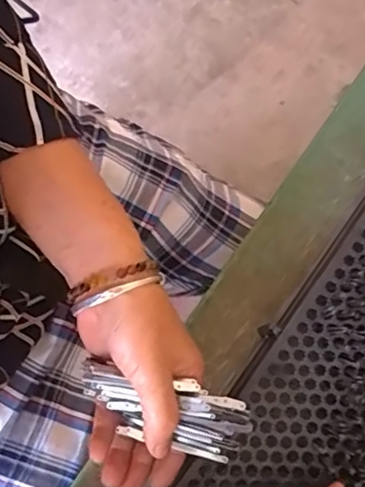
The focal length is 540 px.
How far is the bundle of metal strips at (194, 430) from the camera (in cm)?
34.5
